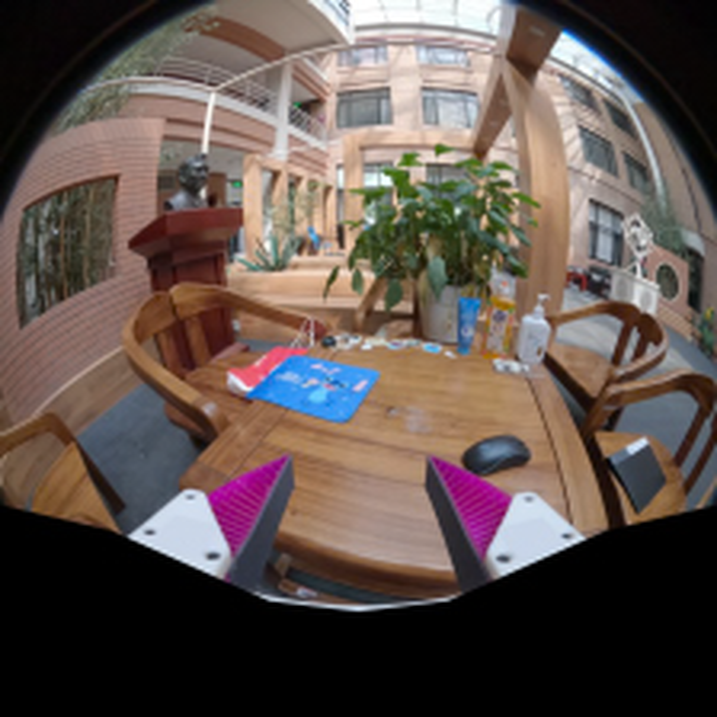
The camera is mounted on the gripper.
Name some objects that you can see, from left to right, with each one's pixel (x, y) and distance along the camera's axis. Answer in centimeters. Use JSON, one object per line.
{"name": "wooden podium", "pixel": [177, 248], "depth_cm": 123.4}
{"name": "dark bust statue", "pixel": [193, 174], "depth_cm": 116.8}
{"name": "wooden chair", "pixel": [200, 401], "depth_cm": 56.7}
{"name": "red bag", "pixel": [238, 379], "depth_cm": 83.5}
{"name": "blue mouse pad", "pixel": [321, 388], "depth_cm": 60.1}
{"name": "green potted plant", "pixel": [446, 241], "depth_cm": 112.0}
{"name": "blue tube", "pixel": [468, 308], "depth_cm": 71.4}
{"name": "black computer mouse", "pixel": [497, 452], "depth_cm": 37.5}
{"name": "orange bottle", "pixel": [497, 344], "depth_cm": 71.2}
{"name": "white pump bottle", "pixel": [532, 344], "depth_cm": 67.7}

